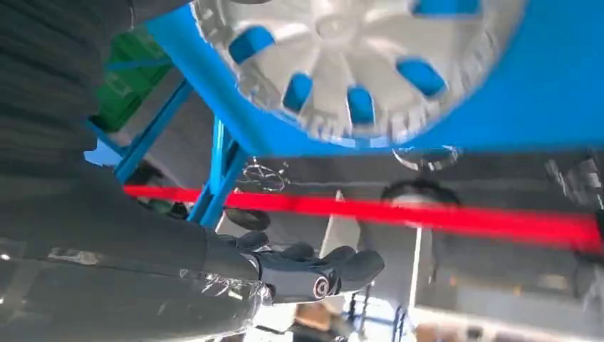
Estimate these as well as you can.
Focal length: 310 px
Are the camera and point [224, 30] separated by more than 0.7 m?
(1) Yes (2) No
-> (2) No
